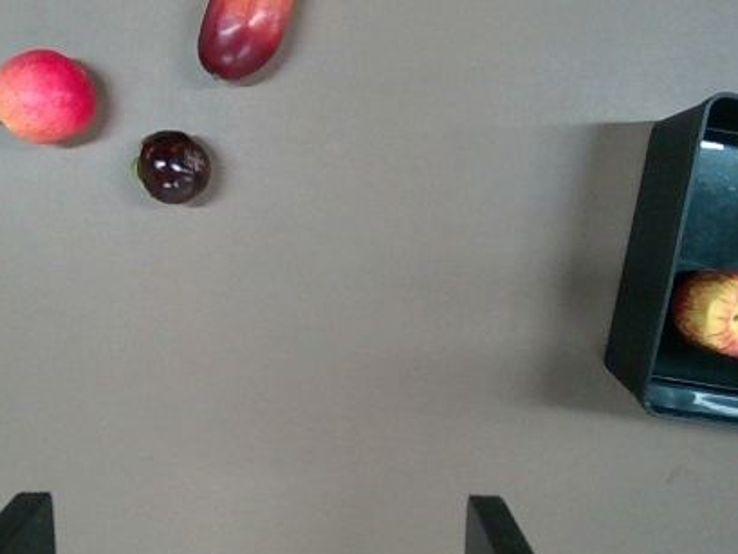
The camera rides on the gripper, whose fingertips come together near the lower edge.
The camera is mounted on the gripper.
The dark round fruit lies roughly 43.6 cm from the fingertips.
